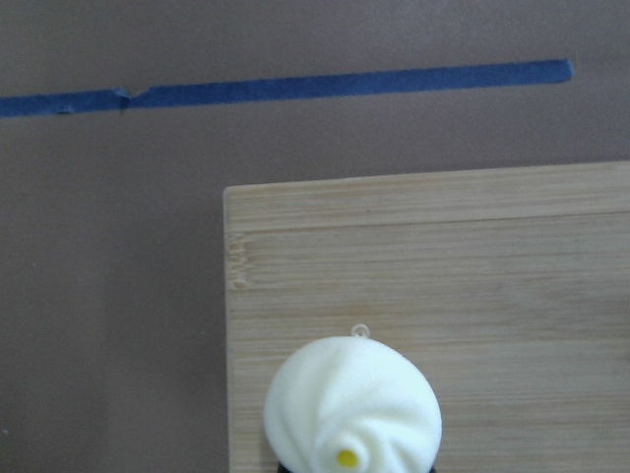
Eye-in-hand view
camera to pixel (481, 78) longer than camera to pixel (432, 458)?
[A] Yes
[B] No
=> [A]
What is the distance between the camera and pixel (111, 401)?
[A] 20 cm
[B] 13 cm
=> [A]
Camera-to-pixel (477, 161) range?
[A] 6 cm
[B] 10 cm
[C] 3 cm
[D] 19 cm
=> [D]
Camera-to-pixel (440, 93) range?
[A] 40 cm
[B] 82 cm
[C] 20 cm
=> [C]
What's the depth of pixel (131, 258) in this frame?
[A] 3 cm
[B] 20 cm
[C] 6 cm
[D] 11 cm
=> [B]
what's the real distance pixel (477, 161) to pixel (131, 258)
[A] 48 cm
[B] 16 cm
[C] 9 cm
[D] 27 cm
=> [B]
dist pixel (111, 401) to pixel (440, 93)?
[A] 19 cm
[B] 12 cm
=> [A]
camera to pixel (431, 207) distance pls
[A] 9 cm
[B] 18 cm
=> [B]
